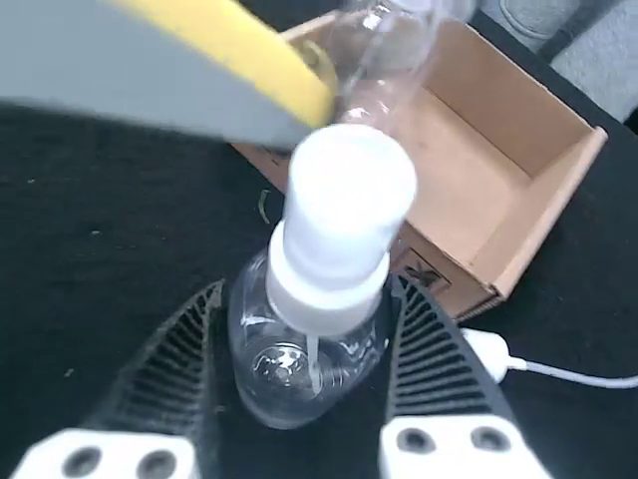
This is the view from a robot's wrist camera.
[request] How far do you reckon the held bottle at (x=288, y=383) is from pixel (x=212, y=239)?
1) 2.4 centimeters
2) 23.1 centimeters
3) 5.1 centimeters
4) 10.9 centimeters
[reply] 4
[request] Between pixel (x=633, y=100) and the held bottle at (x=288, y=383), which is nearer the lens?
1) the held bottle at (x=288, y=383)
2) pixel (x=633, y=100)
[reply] 1
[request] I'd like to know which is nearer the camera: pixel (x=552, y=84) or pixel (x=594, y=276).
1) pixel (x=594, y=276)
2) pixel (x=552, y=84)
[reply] 1
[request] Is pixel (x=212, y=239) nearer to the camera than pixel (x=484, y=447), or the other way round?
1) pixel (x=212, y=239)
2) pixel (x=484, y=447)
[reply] 2
